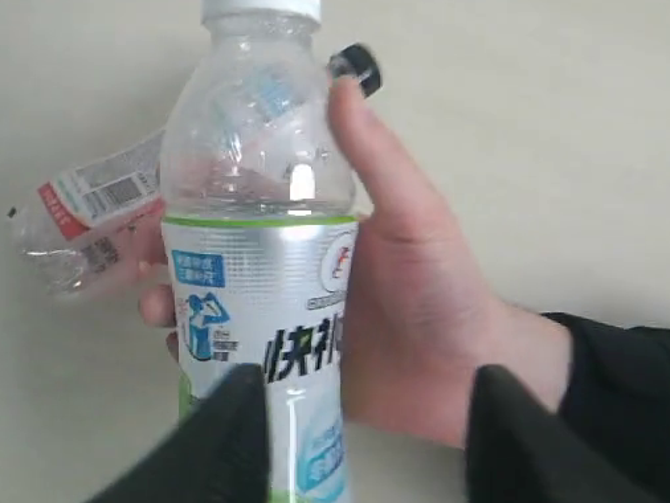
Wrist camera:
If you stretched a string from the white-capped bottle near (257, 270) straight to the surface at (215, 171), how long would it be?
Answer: 30 millimeters
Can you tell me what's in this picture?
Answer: A hand holds a clear plastic bottle with a silver label in front of another bottle lying on a pale surface, with two dark gripper fingers at the bottom edge.
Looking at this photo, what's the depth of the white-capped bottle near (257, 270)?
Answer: 176 millimeters
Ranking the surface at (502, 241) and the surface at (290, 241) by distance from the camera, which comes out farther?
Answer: The surface at (502, 241)
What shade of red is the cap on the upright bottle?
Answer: The cap on the upright bottle is white, not red.
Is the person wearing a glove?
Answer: No, the hand is bare.
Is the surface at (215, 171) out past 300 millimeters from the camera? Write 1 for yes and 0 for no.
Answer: 0
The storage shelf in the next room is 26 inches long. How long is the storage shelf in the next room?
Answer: 26 inches
